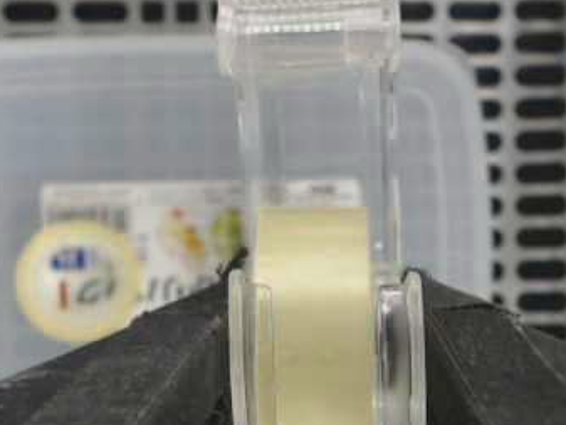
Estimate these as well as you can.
Query: i need the depth for the point at (403, 148)
In cm, please.
Result: 39.4 centimeters
Query: Where along the depth axis is the point at (434, 173), counting from the camera, in cm?
Result: 39.2 centimeters
Query: Please compute the straight-line distance between the point at (146, 178) and the point at (403, 148). In cm, please.
Result: 9.4 centimeters
Query: Measure the point at (434, 173) to the point at (415, 98), straight line. In cm, please.
Result: 2.9 centimeters
